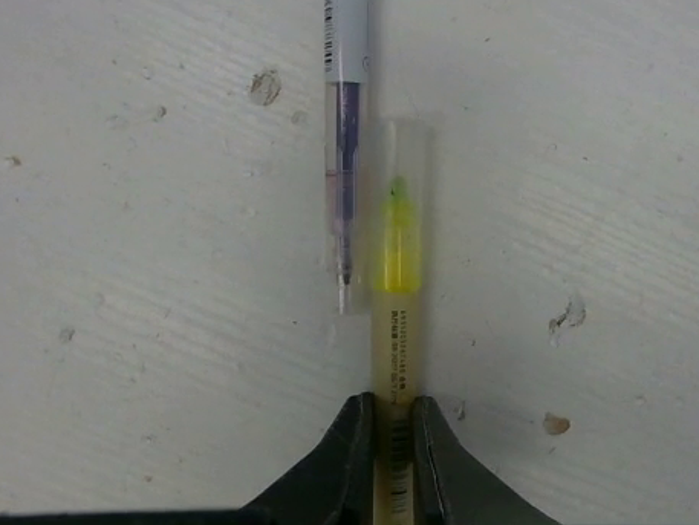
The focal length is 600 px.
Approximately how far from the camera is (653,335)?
13.9 cm

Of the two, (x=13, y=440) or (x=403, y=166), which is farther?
(x=13, y=440)

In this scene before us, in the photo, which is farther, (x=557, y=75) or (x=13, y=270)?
(x=13, y=270)

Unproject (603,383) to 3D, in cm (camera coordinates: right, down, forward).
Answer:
(6.2, 3.0, 14.2)

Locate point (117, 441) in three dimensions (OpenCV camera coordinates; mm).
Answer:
(-62, 48, 164)

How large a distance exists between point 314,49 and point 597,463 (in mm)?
122

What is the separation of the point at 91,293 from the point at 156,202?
0.098ft

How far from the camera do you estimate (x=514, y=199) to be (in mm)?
140

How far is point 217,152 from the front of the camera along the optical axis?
0.150m

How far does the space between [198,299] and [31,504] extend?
78 mm

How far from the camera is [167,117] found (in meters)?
0.151

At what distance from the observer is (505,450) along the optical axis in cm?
14.7

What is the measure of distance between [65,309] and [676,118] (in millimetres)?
158

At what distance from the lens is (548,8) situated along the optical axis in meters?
0.135

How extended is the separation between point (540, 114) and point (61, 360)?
137mm

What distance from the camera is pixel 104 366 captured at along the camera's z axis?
0.530ft

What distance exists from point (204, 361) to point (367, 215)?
0.057 meters

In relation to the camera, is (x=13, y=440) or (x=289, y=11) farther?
(x=13, y=440)

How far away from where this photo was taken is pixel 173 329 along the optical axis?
15.7cm

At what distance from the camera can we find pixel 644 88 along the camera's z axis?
5.23 inches

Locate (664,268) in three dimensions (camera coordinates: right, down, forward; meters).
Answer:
(0.074, 0.001, 0.136)
